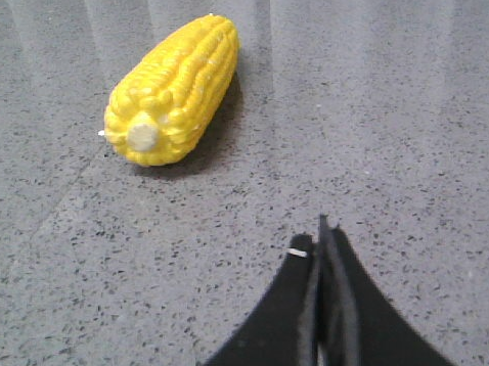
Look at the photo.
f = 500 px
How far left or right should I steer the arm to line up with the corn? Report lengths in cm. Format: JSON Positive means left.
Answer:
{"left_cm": 7.5}
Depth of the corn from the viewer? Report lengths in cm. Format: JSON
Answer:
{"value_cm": 24.0}
